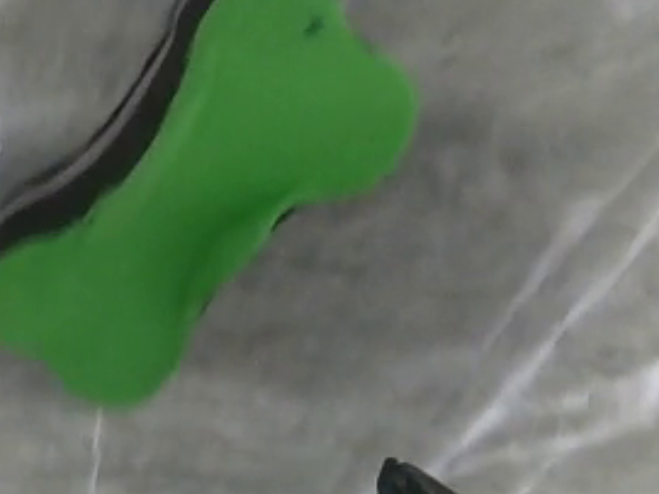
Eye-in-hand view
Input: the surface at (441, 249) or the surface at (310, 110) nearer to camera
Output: surface at (310, 110)
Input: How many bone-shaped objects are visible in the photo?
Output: One bone-shaped object
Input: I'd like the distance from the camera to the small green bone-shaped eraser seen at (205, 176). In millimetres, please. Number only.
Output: 142
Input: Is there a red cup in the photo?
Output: No, there is not.
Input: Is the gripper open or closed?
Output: It cannot be determined from this photo whether the gripper is open or closed.
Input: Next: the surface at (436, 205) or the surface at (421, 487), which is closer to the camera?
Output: surface at (421, 487)
